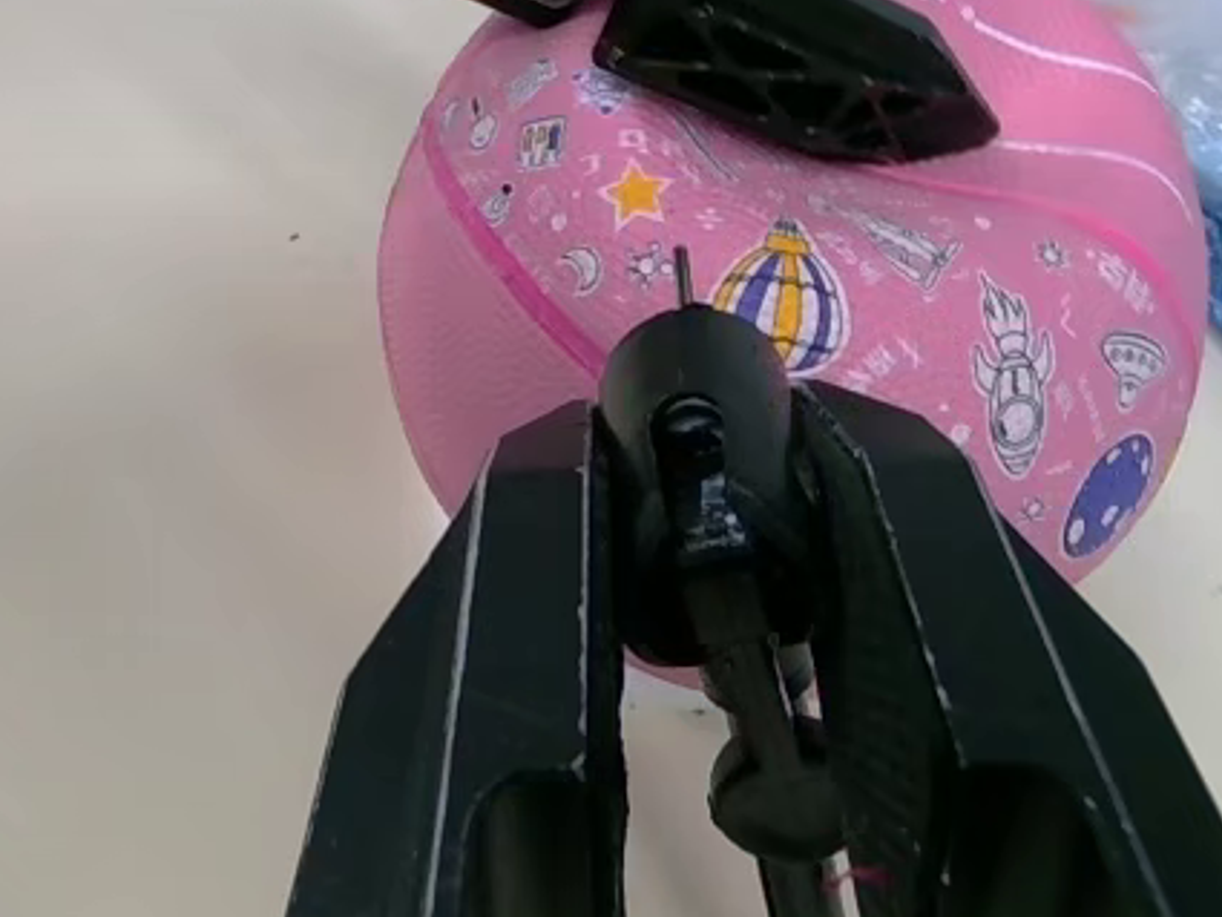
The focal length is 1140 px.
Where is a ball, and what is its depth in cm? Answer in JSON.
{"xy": [1007, 288], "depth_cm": 18.0}
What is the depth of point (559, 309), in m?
0.177
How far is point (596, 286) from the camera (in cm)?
17.6
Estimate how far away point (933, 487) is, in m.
0.077
